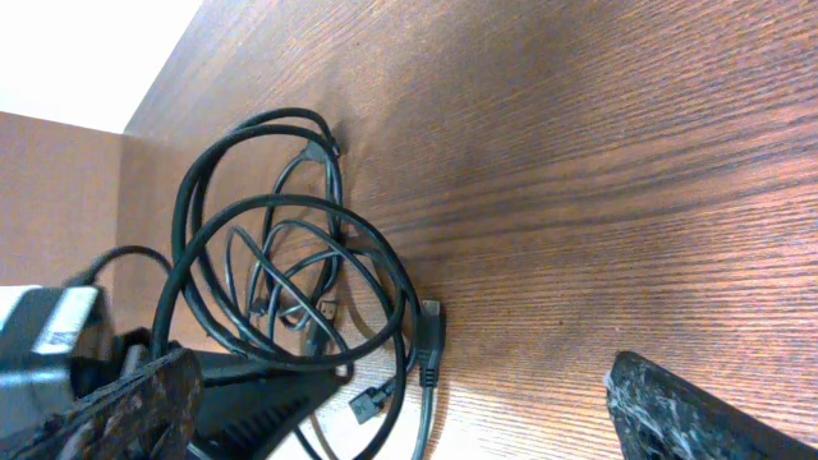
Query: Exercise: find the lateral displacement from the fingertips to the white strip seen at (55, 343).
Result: 121mm left, approximately.
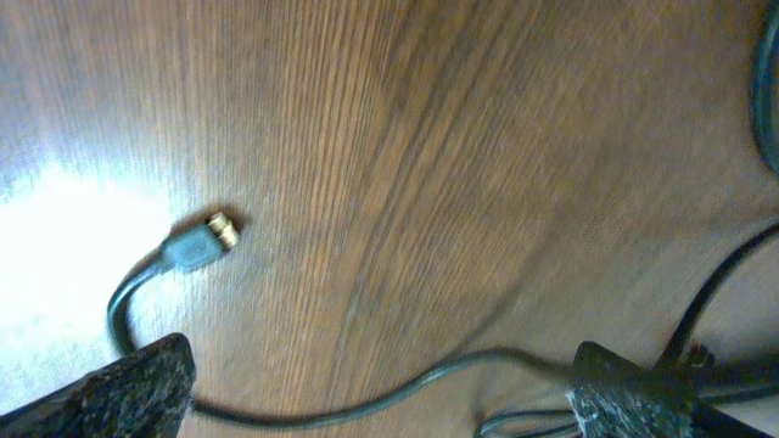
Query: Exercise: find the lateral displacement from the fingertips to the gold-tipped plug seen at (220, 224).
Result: 63mm left, approximately.
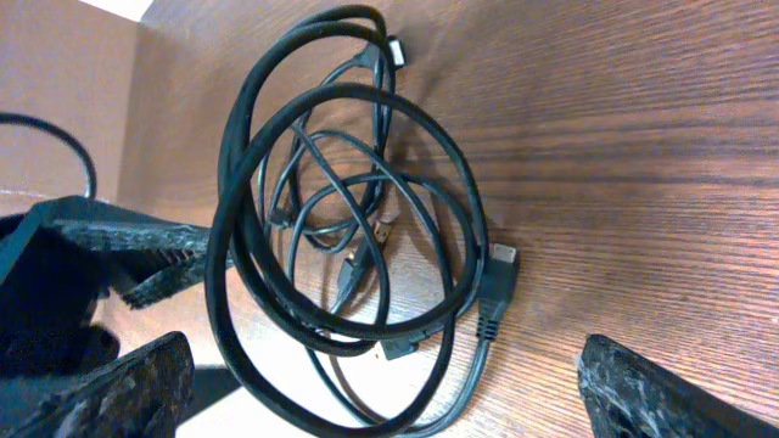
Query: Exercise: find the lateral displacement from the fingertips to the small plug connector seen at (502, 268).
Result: 53mm right, approximately.
